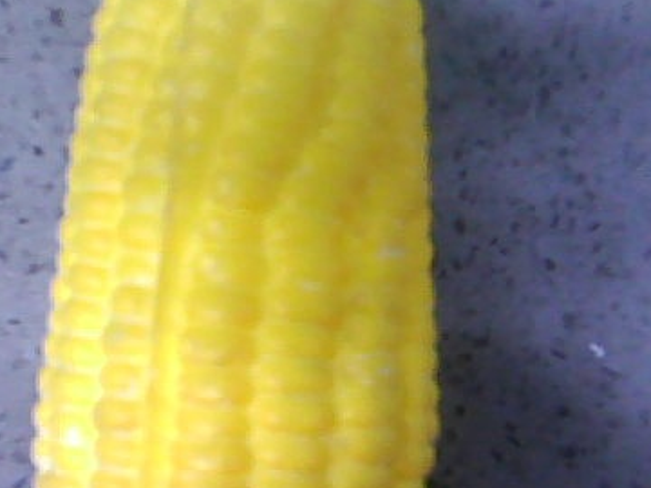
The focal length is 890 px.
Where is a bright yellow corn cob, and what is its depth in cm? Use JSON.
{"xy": [239, 420], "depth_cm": 9.3}
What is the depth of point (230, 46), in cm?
9.7
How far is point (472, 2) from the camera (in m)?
0.150
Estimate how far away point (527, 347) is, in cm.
14.8
